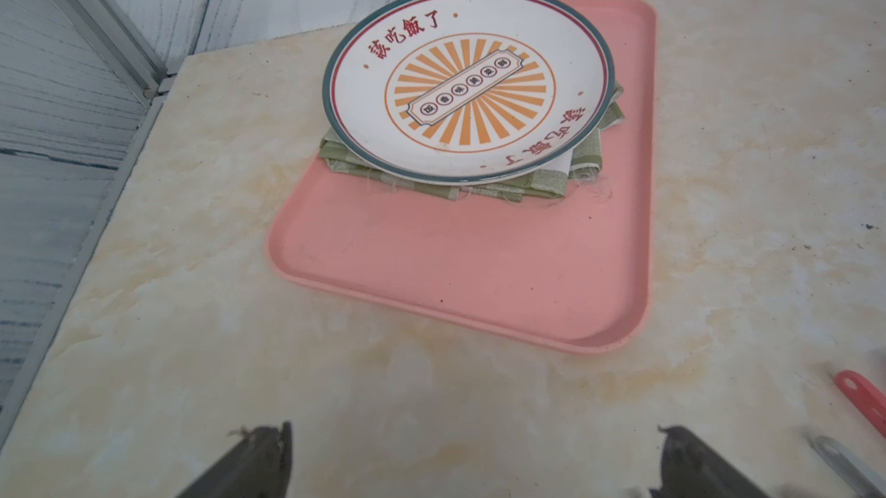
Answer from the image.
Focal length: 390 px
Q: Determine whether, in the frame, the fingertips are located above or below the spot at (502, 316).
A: below
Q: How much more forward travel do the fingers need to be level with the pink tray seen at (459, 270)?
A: about 12.1 centimeters
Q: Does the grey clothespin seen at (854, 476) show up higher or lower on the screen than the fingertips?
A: lower
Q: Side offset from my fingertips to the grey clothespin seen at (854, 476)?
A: right 15.3 centimeters
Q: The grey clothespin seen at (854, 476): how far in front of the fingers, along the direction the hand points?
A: about 2.9 centimeters
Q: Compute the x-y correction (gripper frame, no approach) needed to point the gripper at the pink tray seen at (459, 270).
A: right 0.3 centimeters, down 3.8 centimeters
